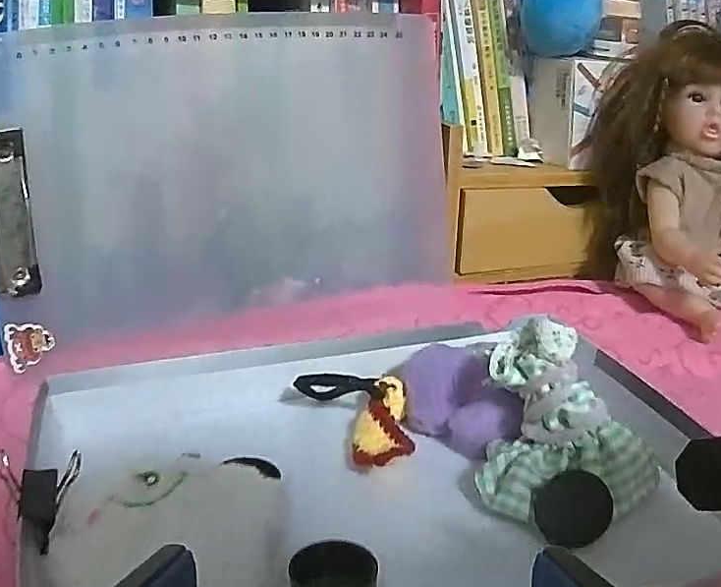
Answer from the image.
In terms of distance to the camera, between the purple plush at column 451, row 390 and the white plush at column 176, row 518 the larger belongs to the purple plush.
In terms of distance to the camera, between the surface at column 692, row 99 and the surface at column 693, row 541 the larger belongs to the surface at column 692, row 99.
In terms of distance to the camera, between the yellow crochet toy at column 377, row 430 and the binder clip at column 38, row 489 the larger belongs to the yellow crochet toy.
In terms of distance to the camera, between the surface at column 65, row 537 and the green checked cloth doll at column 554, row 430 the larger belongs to the green checked cloth doll at column 554, row 430.
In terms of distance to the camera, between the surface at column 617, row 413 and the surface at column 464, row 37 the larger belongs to the surface at column 464, row 37.
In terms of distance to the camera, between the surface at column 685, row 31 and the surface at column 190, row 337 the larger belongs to the surface at column 685, row 31.
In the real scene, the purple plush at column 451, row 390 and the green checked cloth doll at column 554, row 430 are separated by 0.070 m, point to point.
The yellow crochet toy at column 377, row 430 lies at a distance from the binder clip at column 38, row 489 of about 0.164 m.
